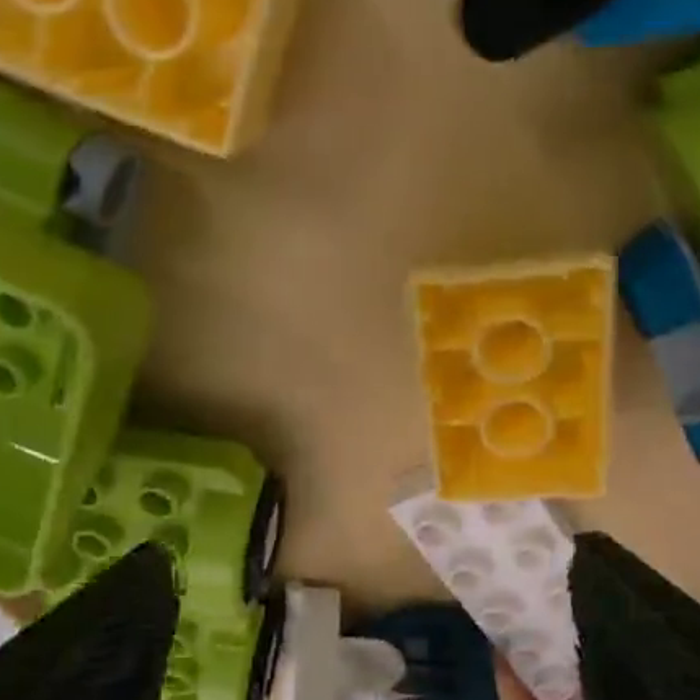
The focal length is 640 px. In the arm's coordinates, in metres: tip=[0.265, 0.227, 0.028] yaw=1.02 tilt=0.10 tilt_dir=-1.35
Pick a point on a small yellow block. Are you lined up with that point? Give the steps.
Small yellow block: pixel (513, 381)
Going straight down, the gripper lands at: (391, 369)
Offset right in the image ~ 0.023 m
Offset up in the image ~ 0.012 m
Image right, in the arm's axes = (cos(yaw), sin(yaw)) = (cos(1.02), sin(1.02)) = (0.523, 0.852)
Image up, in the arm's axes = (-sin(yaw), cos(yaw)) = (-0.852, 0.523)
Move = offset right * image right + offset up * image up = 0.023 * (0.523, 0.852) + 0.012 * (-0.852, 0.523) = (0.002, 0.026) m
Target = tip + move = (0.265, 0.227) + (0.002, 0.026) = (0.267, 0.253) m
Length of the move = sqrt(0.002**2 + 0.026**2) = 0.026 m
Lined up (within 0.02 m)? 0.026 >= 0.02, so no
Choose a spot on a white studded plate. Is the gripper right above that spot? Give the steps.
White studded plate: pixel (496, 581)
Going straight down, the gripper lands at: (391, 369)
Offset right in the image ~ 0.027 m
Offset up in the image ~ -0.054 m
Image right, in the arm's axes = (cos(yaw), sin(yaw)) = (cos(1.02), sin(1.02)) = (0.523, 0.852)
Image up, in the arm's axes = (-sin(yaw), cos(yaw)) = (-0.852, 0.523)
Move = offset right * image right + offset up * image up = 0.027 * (0.523, 0.852) + (-0.054) * (-0.852, 0.523) = (0.060, -0.005) m
Target = tip + move = (0.265, 0.227) + (0.060, -0.005) = (0.325, 0.222) m
Length of the move = sqrt(0.060**2 + (-0.005)**2) = 0.060 m
Lined up (within 0.02 m)? 0.060 >= 0.02, so no
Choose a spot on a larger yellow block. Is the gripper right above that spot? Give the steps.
Larger yellow block: pixel (235, 80)
Going straight down, the gripper lands at: (391, 369)
Offset right in the image ~ -0.024 m
Offset up in the image ~ 0.063 m
Image right, in the arm's axes = (cos(yaw), sin(yaw)) = (cos(1.02), sin(1.02)) = (0.523, 0.852)
Image up, in the arm's axes = (-sin(yaw), cos(yaw)) = (-0.852, 0.523)
Move = offset right * image right + offset up * image up = -0.024 * (0.523, 0.852) + 0.063 * (-0.852, 0.523) = (-0.066, 0.013) m
Target = tip + move = (0.265, 0.227) + (-0.066, 0.013) = (0.199, 0.240) m
Length of the move = sqrt((-0.066)**2 + 0.013**2) = 0.067 m
Lined up (within 0.02 m)? 0.067 >= 0.02, so no
